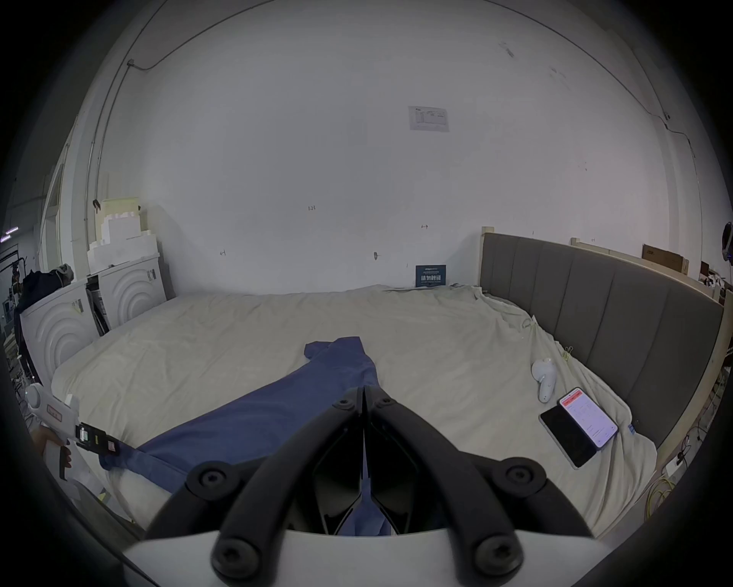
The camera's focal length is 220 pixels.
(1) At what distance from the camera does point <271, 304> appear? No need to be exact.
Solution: 1009 mm.
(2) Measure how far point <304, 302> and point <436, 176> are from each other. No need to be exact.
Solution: 965 mm.
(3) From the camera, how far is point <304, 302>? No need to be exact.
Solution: 1025 mm.
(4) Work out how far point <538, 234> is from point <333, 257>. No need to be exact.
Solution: 1327 mm.
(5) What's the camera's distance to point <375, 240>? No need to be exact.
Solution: 1165 mm.
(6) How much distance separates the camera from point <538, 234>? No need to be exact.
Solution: 1091 mm.
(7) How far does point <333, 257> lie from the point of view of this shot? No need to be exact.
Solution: 1199 mm.
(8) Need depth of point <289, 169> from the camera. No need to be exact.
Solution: 1050 mm.
